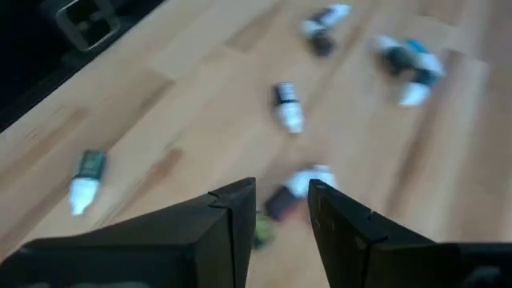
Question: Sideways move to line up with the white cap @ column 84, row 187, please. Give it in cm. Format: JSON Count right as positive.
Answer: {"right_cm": -14.1}

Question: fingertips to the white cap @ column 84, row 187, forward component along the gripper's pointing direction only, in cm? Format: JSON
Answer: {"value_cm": 7.1}

